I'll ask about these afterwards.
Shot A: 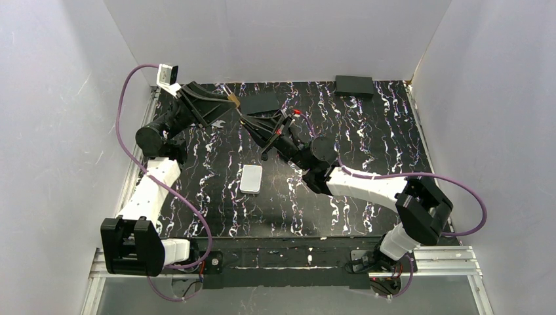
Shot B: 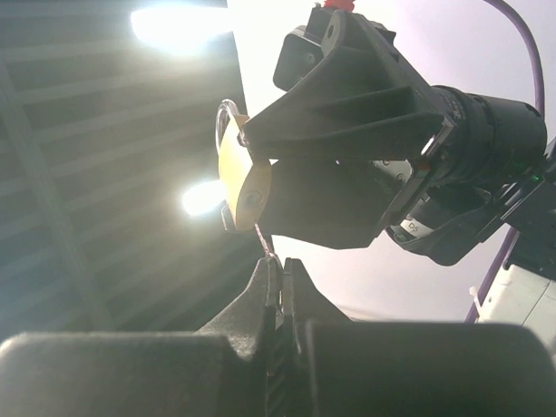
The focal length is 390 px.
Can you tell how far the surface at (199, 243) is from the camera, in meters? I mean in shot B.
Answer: 2.63 meters.
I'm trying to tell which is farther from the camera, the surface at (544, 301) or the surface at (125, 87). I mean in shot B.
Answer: The surface at (125, 87).
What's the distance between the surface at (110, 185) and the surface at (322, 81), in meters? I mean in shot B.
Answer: 2.14 meters.
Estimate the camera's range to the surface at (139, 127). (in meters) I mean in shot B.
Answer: 2.23 meters.
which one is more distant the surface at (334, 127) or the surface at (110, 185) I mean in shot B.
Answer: The surface at (110, 185).
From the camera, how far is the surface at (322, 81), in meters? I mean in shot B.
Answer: 0.17 meters.
